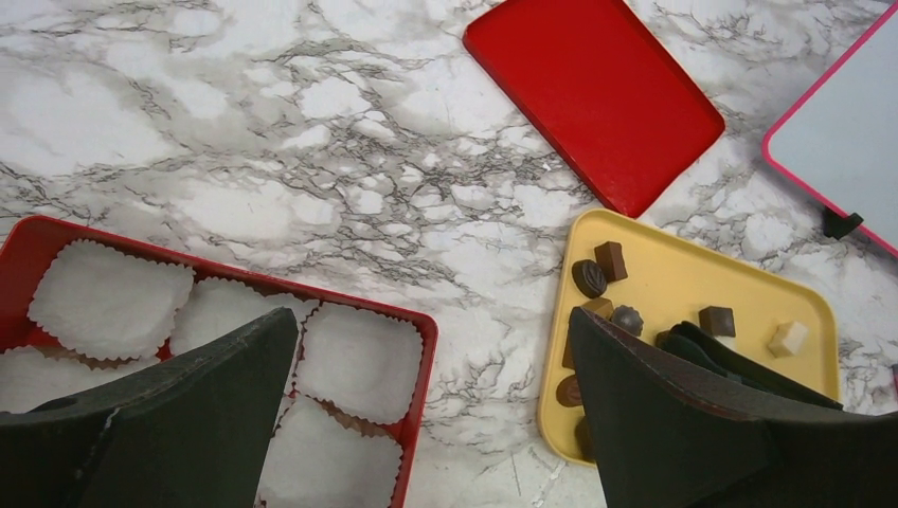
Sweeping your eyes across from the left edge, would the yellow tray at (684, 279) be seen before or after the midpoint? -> After
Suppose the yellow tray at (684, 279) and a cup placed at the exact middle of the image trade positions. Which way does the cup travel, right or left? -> Right
